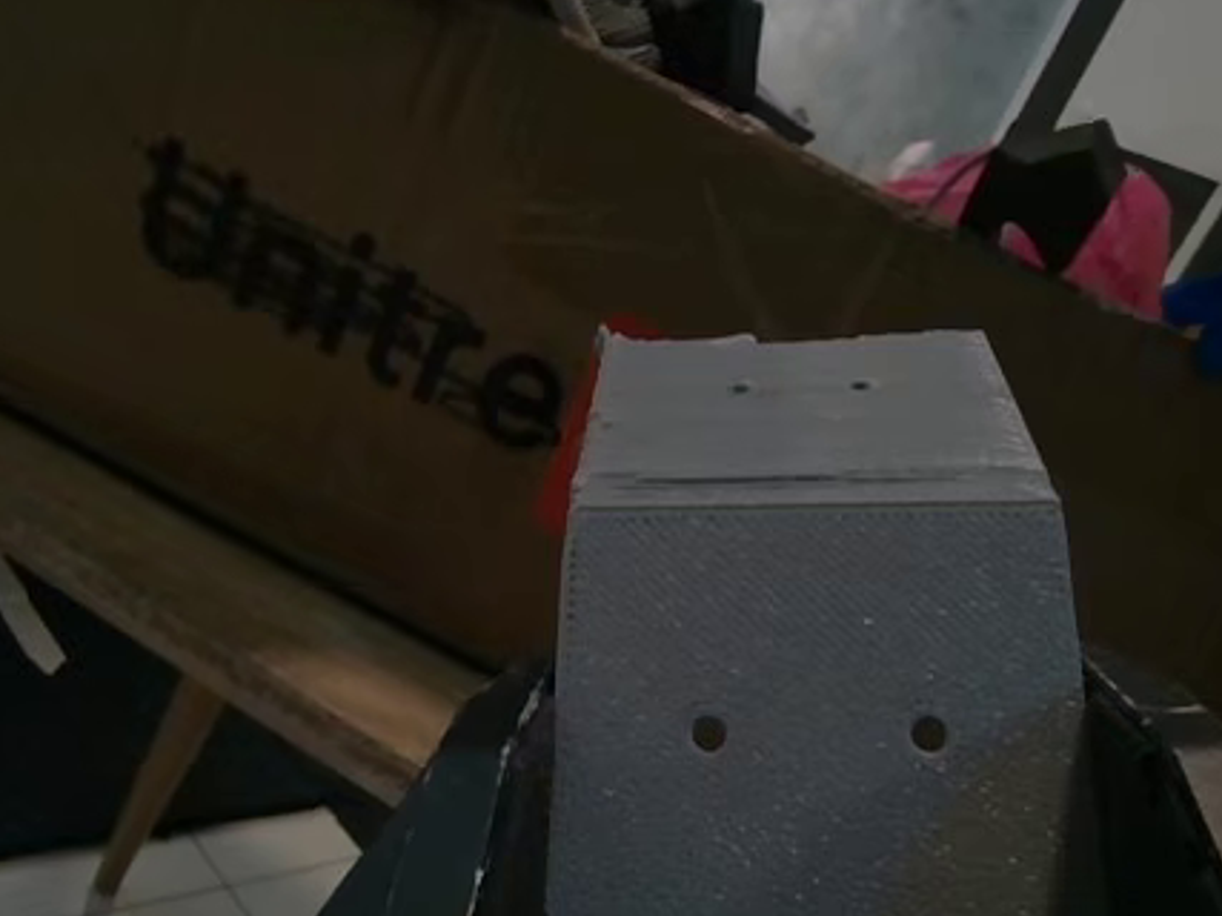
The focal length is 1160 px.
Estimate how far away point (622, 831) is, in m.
0.094
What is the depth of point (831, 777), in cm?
9.3
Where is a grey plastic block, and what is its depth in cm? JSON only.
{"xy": [825, 814], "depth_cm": 9.3}
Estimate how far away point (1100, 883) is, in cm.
9.0
